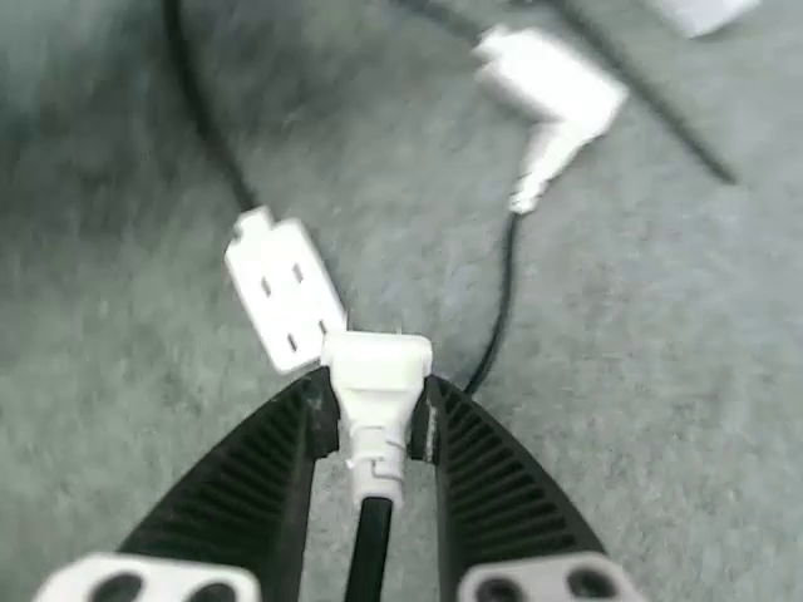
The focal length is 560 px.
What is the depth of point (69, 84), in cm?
18.9
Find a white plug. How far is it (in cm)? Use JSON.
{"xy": [289, 295], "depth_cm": 20.0}
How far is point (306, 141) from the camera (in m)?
0.215
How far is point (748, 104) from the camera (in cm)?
27.7
